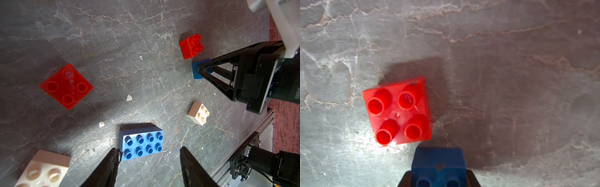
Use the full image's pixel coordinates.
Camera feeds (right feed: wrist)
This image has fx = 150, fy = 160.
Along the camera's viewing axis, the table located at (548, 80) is 10.0 cm out.
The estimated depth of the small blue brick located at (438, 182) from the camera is 8.8 cm.
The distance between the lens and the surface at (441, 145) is 10.5 cm.
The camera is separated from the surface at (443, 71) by 9.5 cm.
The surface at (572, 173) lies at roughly 11.5 cm from the camera.
